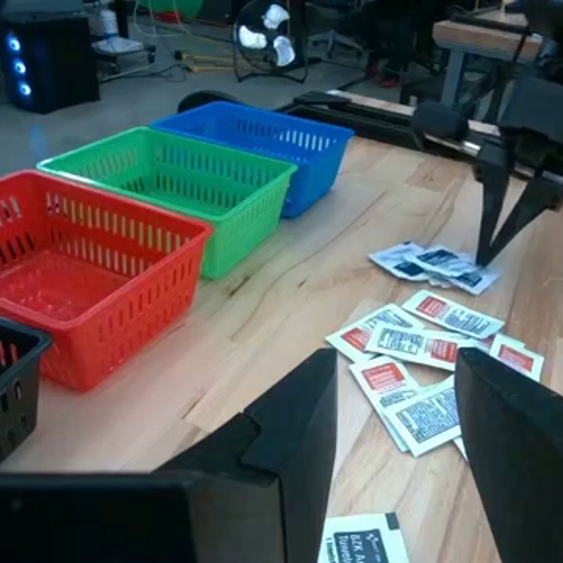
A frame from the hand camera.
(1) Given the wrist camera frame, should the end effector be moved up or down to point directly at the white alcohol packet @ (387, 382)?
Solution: Down.
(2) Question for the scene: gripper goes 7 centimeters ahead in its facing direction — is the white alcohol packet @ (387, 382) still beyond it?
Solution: Yes.
